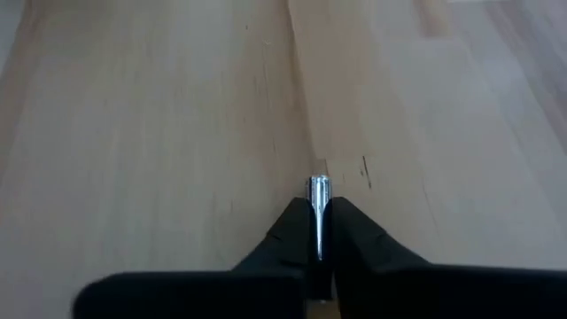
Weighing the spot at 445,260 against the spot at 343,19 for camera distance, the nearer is the spot at 445,260.
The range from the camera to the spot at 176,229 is 0.085 m.
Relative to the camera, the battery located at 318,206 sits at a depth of 0.088 m.
